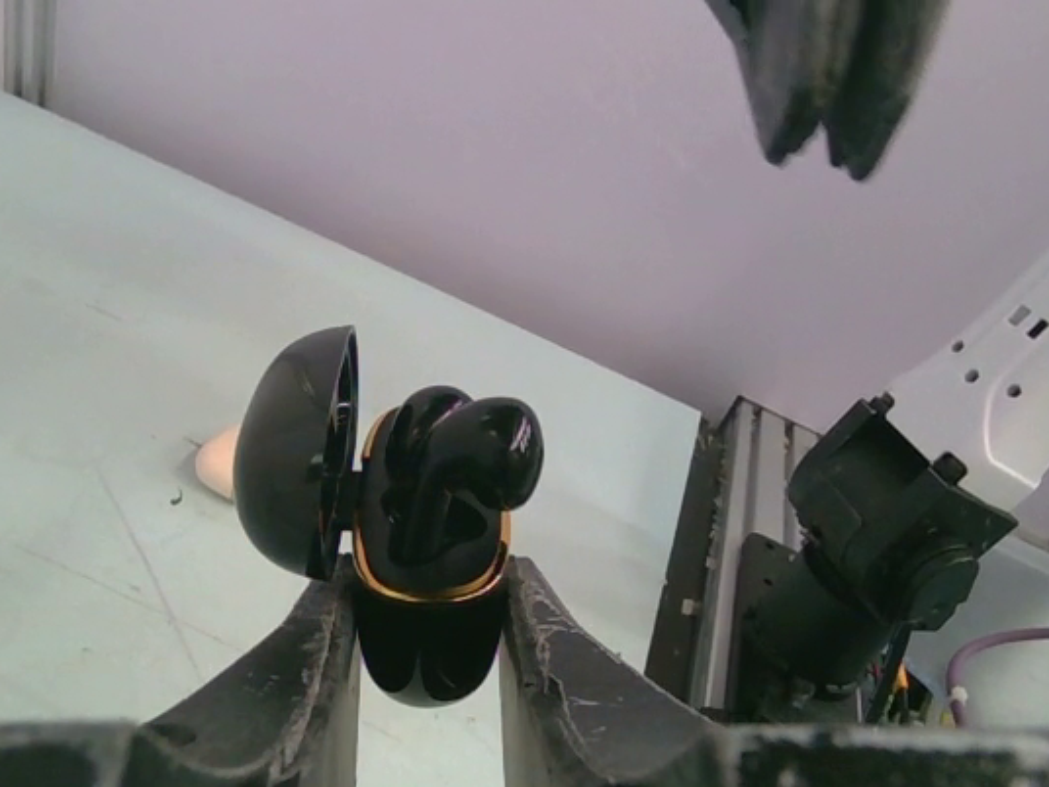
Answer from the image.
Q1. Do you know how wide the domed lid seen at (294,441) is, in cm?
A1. 1.6 centimeters

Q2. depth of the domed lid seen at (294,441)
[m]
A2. 0.111 meters

